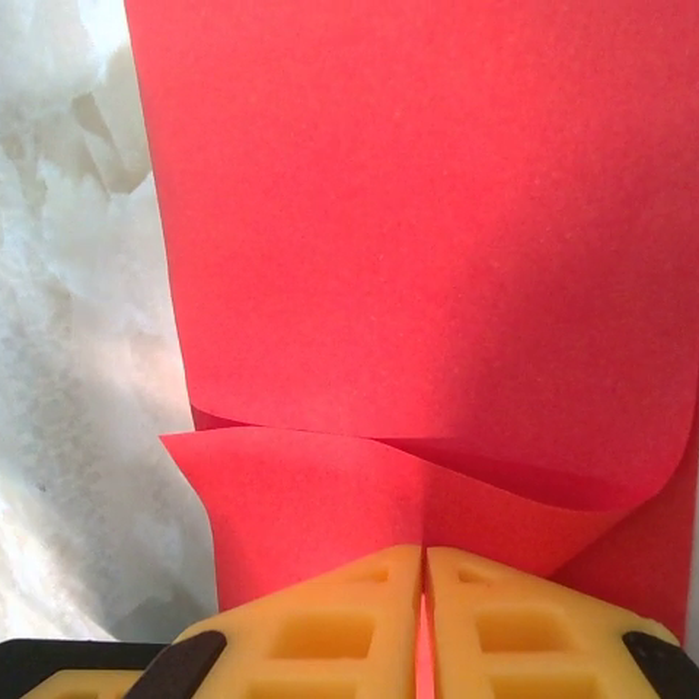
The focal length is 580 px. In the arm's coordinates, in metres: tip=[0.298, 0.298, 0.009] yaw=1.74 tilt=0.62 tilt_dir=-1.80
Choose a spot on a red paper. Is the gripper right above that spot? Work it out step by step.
Red paper: at (439, 207)
Going straight down, the gripper lands at: (428, 572)
Offset right in the picture ≈ 0.006 m
Offset up in the picture ≈ 0.057 m
Picture right, in the arm's axes = (cos(yaw), sin(yaw)) = (cos(1.74), sin(1.74)) = (-0.168, 0.986)
Picture up, in the arm's axes = (-sin(yaw), cos(yaw)) = (-0.986, -0.168)
Move = offset right * picture right + offset up * picture up = 0.006 * (-0.168, 0.986) + 0.057 * (-0.986, -0.168) = (-0.057, -0.004) m
New position = tip + move = (0.298, 0.298) + (-0.057, -0.004) = (0.241, 0.294) m
Distance to move = sqrt((-0.057)^2 + (-0.004)^2) = 0.057 m
Lined up (within 0.02 m)? 0.057 >= 0.02, so no
